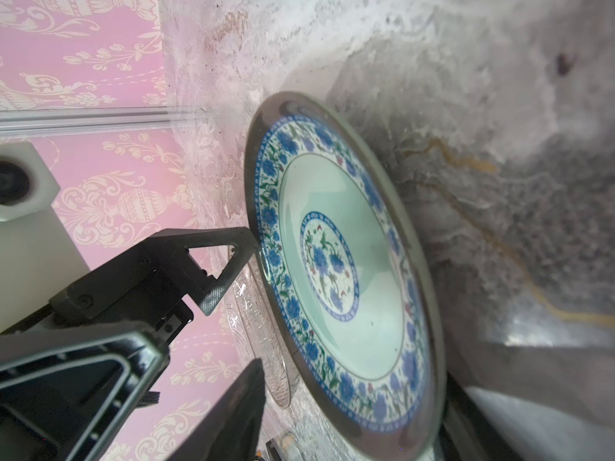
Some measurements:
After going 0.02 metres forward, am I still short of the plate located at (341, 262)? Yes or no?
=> Yes.
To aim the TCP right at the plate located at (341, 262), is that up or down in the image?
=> Looks like up.
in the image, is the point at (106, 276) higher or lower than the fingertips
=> In the image, the point at (106, 276) appears higher than the fingertips.
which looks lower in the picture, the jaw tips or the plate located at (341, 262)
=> In the picture, the jaw tips appear lower than the plate located at (341, 262).
